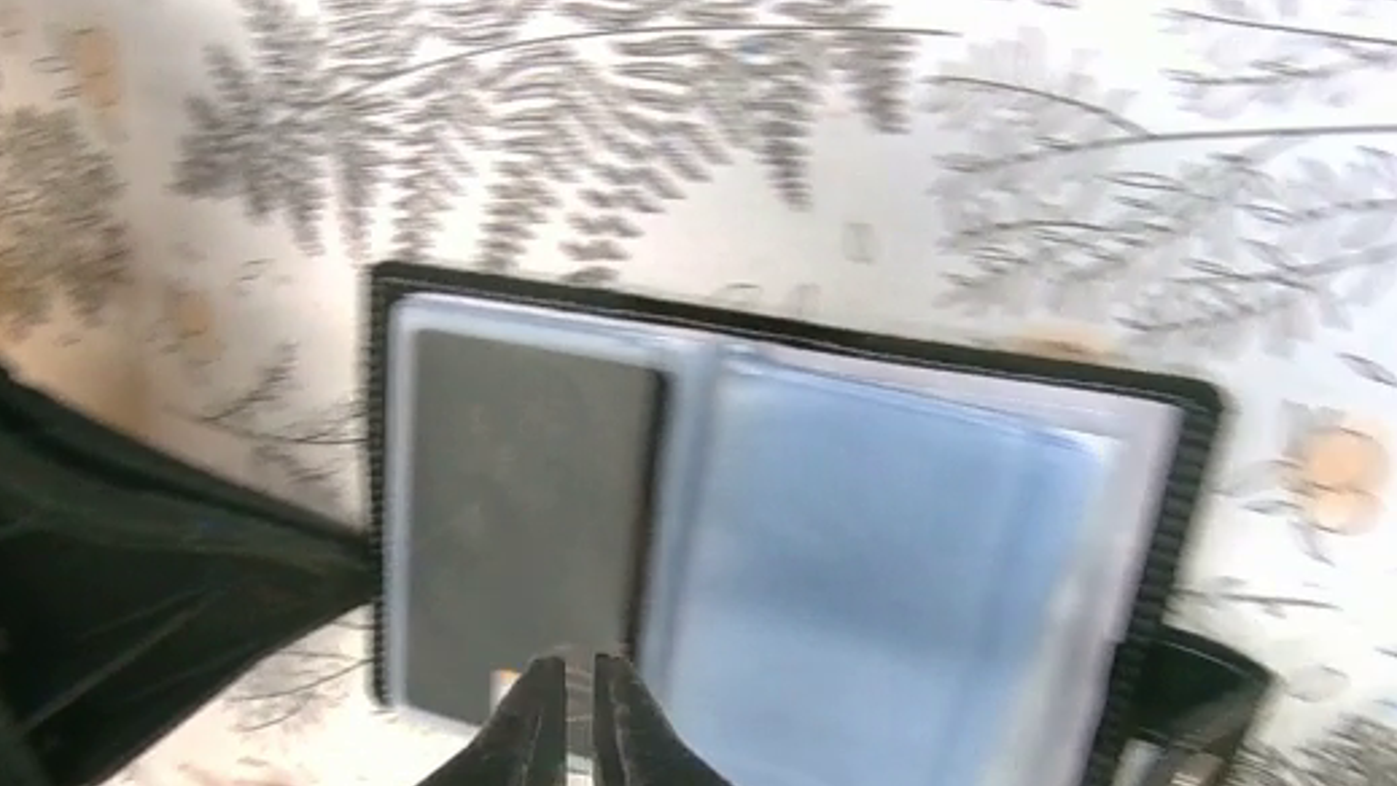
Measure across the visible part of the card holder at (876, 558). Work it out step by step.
Real span ≈ 15.3 cm
Edge pixels: (376, 523), (1153, 639)
Span in the image = √((1153 − 376)² + (639 − 523)²) = 786 px
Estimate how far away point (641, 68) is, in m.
0.185
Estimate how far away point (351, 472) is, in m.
0.239
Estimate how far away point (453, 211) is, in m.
0.209
